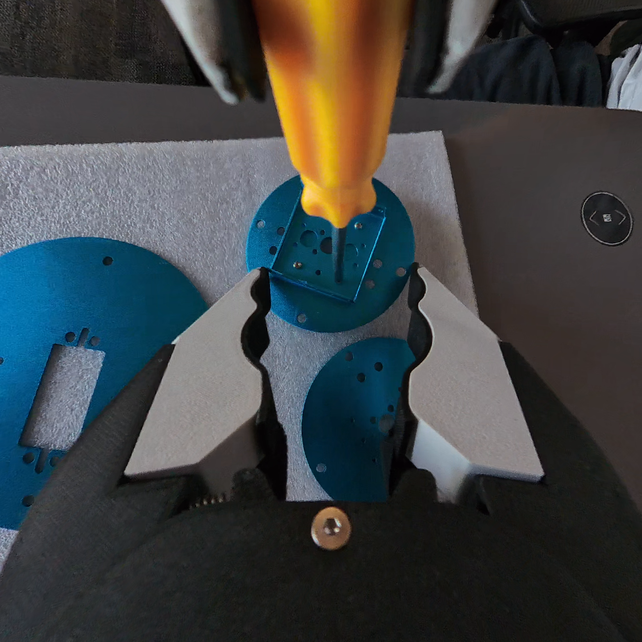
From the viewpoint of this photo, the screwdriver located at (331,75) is 3.9 centimeters away.
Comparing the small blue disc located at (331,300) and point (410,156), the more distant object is point (410,156).
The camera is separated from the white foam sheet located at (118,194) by 16.1 centimeters.
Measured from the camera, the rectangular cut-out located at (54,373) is 15.1 centimeters away.
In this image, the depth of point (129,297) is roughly 15.5 centimeters.
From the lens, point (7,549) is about 14.3 centimeters away.
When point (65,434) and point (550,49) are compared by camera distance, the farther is point (550,49).
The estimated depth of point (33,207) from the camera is 15.7 centimeters.
